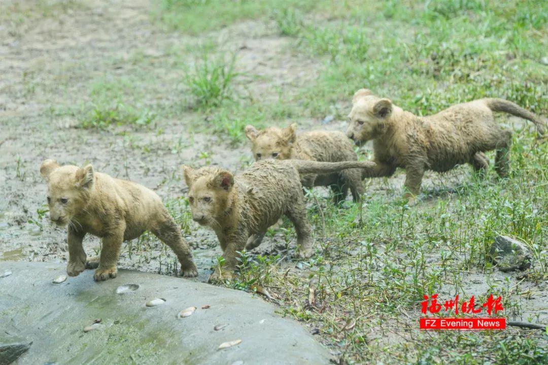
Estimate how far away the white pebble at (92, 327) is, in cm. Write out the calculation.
Edge pixels: (83, 329), (102, 324)
Physical span: about 16.2 cm
Apparent span = sqrt((102 - 83)^2 + (329 - 324)^2) = 20 px
Focal length: about 1400 px
Distance from the camera = focal length * physical span / apparent span = 1400 * 16.2 / 20 = 1134.0 cm
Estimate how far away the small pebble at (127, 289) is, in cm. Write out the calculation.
Edge pixels: (116, 290), (139, 286)
Physical span: about 20.8 cm
Apparent span = sqrt((139 - 116)^2 + (290 - 286)^2) = 23 px
Distance from the camera = focal length * physical span / apparent span = 1400 * 20.8 / 23 = 1266.1 cm
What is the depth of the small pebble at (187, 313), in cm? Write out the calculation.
Edge pixels: (177, 317), (195, 308)
Physical span: about 16.1 cm
Apparent span = sqrt((195 - 177)^2 + (317 - 308)^2) = 20 px
Distance from the camera = focal length * physical span / apparent span = 1400 * 16.1 / 20 = 1127.0 cm
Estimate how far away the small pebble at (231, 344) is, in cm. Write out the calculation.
Edge pixels: (218, 347), (241, 341)
Physical span: about 17.2 cm
Apparent span = sqrt((241 - 218)^2 + (347 - 341)^2) = 24 px
Distance from the camera = focal length * physical span / apparent span = 1400 * 17.2 / 24 = 1003.3 cm
